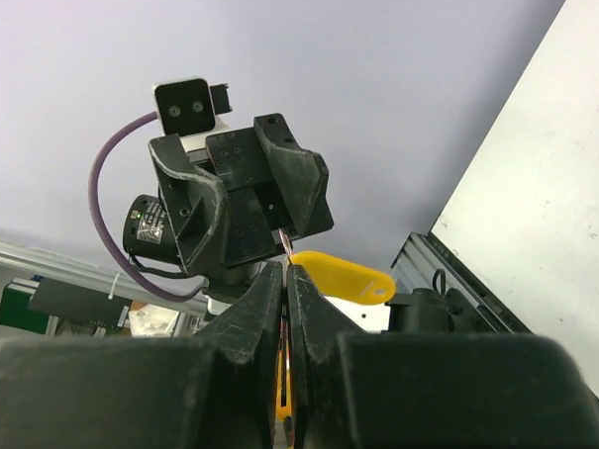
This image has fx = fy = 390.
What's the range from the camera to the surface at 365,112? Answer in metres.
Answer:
Maybe 0.696 m.
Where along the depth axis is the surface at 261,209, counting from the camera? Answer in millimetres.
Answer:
That's 262 mm.
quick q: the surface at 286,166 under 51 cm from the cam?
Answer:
yep
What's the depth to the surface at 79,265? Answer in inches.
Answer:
Close to 29.0 in.
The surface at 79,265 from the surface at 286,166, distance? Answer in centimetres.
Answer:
66.0 cm or so.
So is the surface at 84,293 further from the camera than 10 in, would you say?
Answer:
yep
